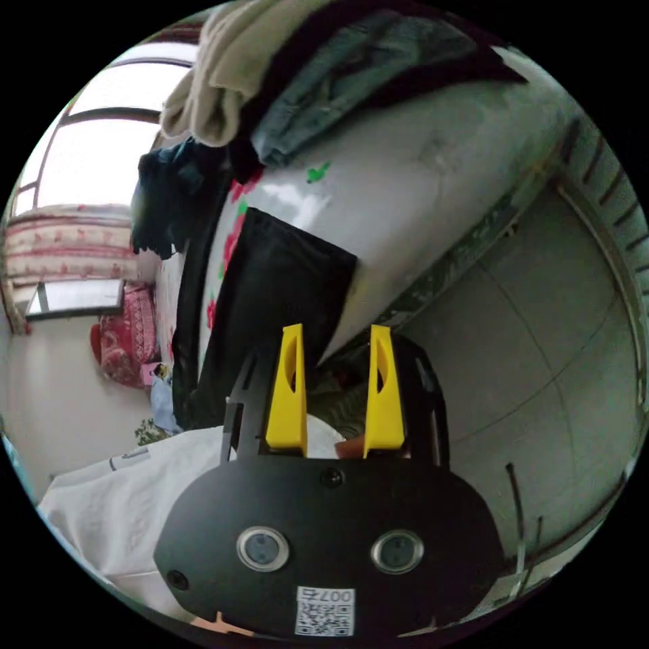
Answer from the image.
**Question:** Which one's nearer, the spot at pixel (241, 218) or the spot at pixel (167, 430)?
**Answer:** the spot at pixel (241, 218)

**Question:** What's the depth of the spot at pixel (204, 199) in this frame? Roughly is fine.
**Answer:** 48cm

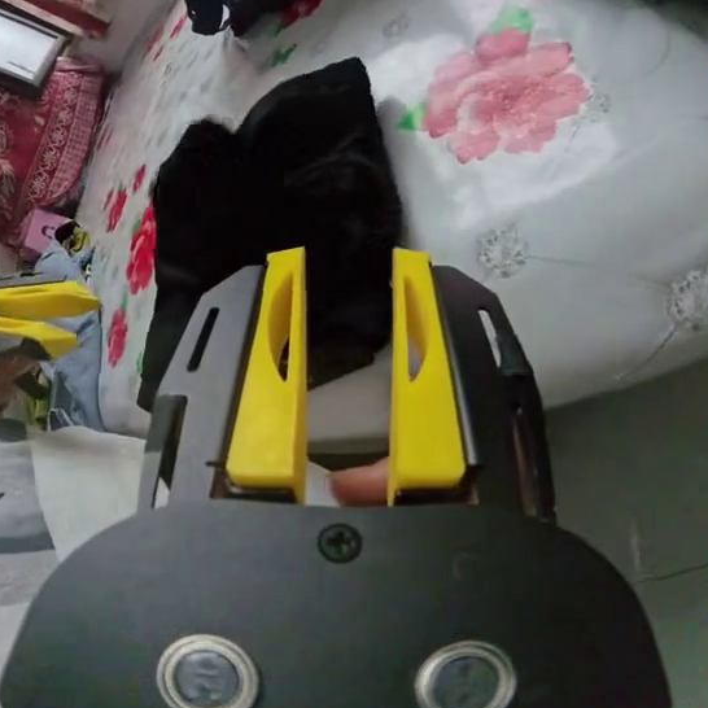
**Question:** Which one's nearer, the spot at pixel (62, 259) or the spot at pixel (60, 189)?
**Answer:** the spot at pixel (62, 259)

**Question:** What's the depth of the spot at pixel (113, 90) in this frame? Roughly is fine.
**Answer:** 144cm

